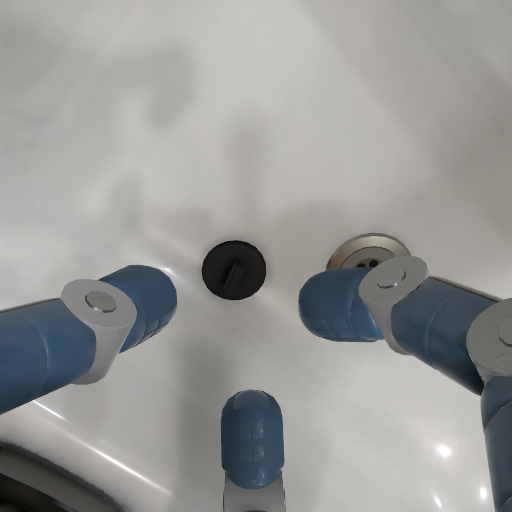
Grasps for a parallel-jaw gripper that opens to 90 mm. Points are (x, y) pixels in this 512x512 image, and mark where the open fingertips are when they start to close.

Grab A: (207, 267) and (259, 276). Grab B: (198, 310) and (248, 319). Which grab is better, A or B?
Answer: A

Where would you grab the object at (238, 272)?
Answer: [[211, 267], [255, 279]]

